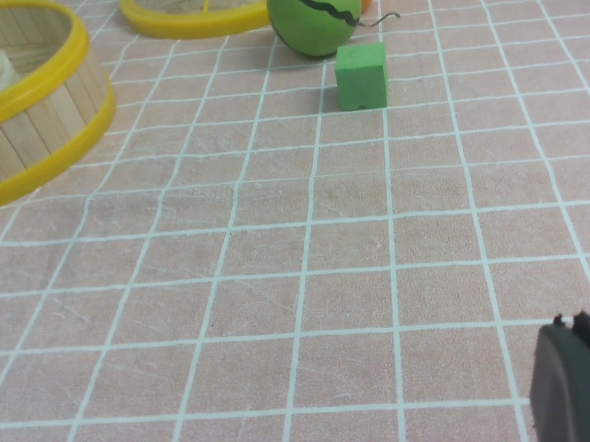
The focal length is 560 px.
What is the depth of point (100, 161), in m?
0.40
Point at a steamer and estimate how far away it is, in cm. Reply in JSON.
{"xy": [13, 122], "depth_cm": 35.9}
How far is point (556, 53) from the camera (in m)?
0.43
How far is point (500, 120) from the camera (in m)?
0.38
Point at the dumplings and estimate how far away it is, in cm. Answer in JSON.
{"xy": [0, 75], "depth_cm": 40.9}
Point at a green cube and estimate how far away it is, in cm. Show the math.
Position in the image: (362, 75)
Edges: (359, 44), (363, 108)
Apparent size = √((363 − 359)² + (108 − 44)²) = 64 px
True size ≈ 4.6 cm
Depth = focal length × true size / apparent size = 560 × 4.6 / 64 = 40.2 cm
